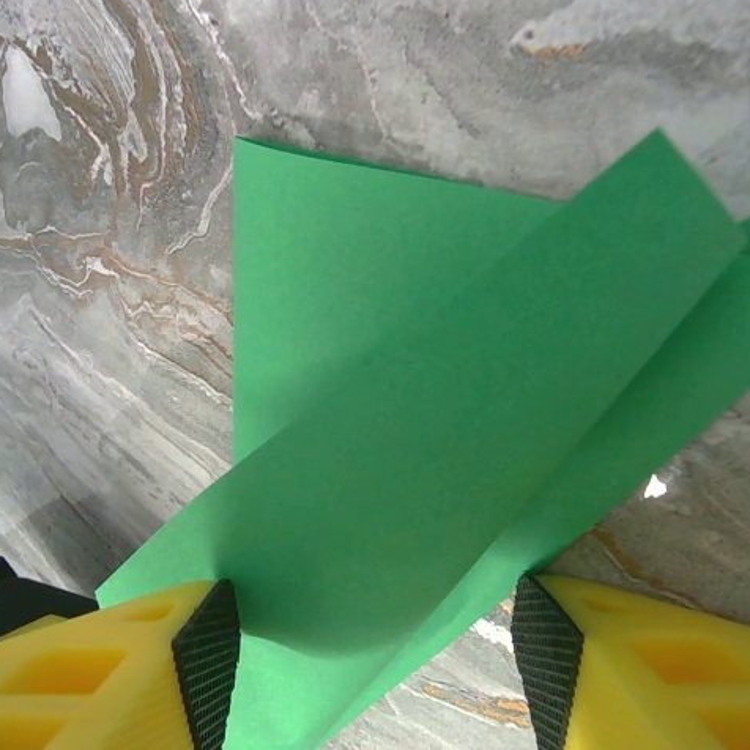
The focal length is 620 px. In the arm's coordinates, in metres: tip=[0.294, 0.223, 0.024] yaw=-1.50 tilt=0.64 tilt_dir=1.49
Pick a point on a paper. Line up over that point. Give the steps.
Paper: pixel (375, 569)
Spot straight below the gripper: (379, 605)
Offset right in the image ≈ 0.001 m
Offset up in the image ≈ 0.008 m
Image right, in the arm's axes = (cos(yaw), sin(yaw)) = (cos(-1.50), sin(-1.50)) = (0.071, -0.997)
Image up, in the arm's axes = (-sin(yaw), cos(yaw)) = (0.997, 0.071)
Move = offset right × image right + offset up × image up = 0.001 × (0.071, -0.997) + 0.008 × (0.997, 0.071) = (0.008, 0.000) m
Goal = tip + move = (0.294, 0.223) + (0.008, 0.000) = (0.302, 0.223) m
Distance to move = √(0.008² + 0.000²) = 0.008 m
Lined up before moving (within 0.02 m)? 0.008 < 0.02, so yes
